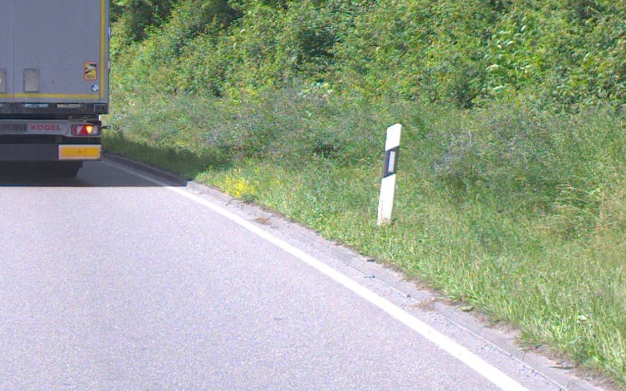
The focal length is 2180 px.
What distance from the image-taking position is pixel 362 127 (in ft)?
93.8

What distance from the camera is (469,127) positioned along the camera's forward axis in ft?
83.1

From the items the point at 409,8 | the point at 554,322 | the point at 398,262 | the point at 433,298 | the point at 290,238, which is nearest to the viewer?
the point at 554,322

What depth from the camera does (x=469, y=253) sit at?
1622cm

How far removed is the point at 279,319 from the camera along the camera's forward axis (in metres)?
13.7

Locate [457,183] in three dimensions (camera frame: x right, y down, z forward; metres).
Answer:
(1.57, -0.13, 23.90)

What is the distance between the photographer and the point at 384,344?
12340 millimetres

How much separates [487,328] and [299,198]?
10128 millimetres

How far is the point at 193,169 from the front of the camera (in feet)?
103

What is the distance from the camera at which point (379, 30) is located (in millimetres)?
32918

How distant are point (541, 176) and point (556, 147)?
0.33m

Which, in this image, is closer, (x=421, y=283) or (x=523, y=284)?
(x=523, y=284)

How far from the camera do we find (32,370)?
11.2m

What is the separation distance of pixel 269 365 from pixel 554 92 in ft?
49.3

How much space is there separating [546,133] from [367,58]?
13601 mm

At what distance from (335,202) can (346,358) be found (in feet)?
30.8

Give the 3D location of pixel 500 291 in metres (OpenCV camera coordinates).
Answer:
(1.16, 0.59, 13.53)

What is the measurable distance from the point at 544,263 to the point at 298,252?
11.3 feet

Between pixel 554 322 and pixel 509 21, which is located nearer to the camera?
pixel 554 322

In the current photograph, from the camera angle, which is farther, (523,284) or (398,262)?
(398,262)

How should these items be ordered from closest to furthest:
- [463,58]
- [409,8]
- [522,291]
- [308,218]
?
[522,291]
[308,218]
[463,58]
[409,8]

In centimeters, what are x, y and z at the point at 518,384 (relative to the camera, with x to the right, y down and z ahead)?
(100, 92, 1079)

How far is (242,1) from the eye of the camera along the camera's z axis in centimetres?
5192
